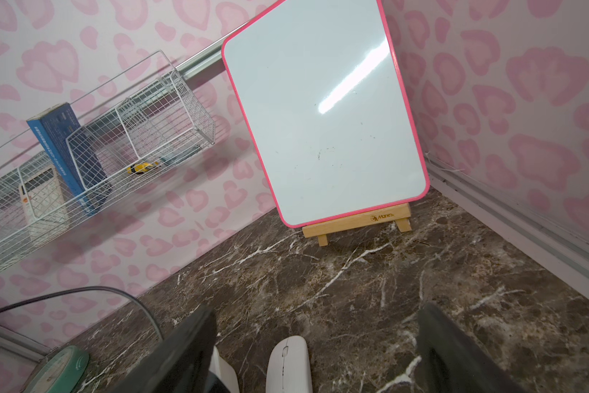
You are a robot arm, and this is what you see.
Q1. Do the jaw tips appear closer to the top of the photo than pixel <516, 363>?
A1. Yes.

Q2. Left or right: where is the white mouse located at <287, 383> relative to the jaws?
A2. Left, no doubt.

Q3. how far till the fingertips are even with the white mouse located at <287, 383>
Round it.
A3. Estimated 10 centimetres.

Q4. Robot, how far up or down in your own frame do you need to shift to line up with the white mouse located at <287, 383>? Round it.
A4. Estimate: 25 centimetres down.

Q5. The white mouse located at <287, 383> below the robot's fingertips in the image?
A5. Yes.

